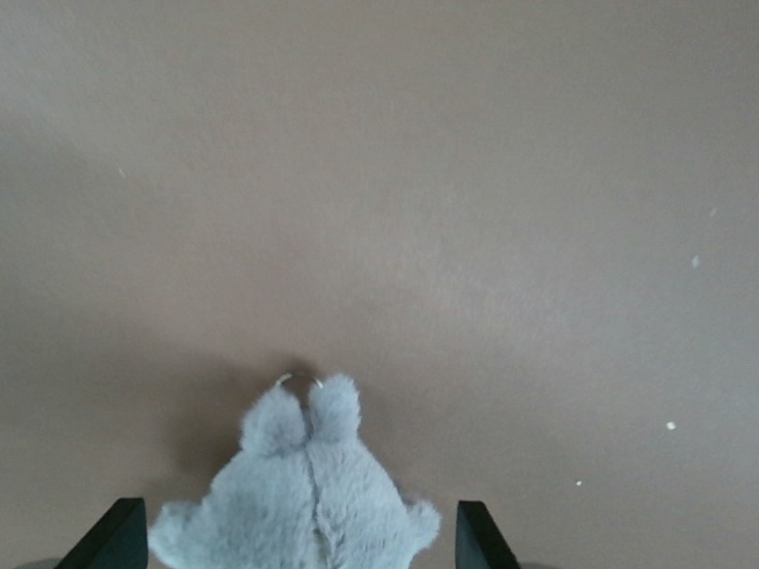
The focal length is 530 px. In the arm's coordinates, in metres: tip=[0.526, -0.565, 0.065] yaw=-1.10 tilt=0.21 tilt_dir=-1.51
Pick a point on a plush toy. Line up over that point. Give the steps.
Plush toy: pixel (303, 542)
Going straight down, the gripper lands at: (300, 526)
Gap right in the image ≈ 0.001 m
Gap up in the image ≈ -0.005 m
Image right, in the arm's axes = (cos(yaw), sin(yaw)) = (cos(-1.10), sin(-1.10)) = (0.454, -0.891)
Image up, in the arm's axes = (-sin(yaw), cos(yaw)) = (0.891, 0.454)
Move = gap right × image right + gap up × image up = 0.001 × (0.454, -0.891) + (-0.005) × (0.891, 0.454) = (-0.004, -0.003) m
Goal = tip + move = (0.526, -0.565) + (-0.004, -0.003) = (0.522, -0.568) m
Distance to move = √((-0.004)² + (-0.003)²) = 0.005 m
Already lined up (within 0.02 m)? 0.005 < 0.02, so yes
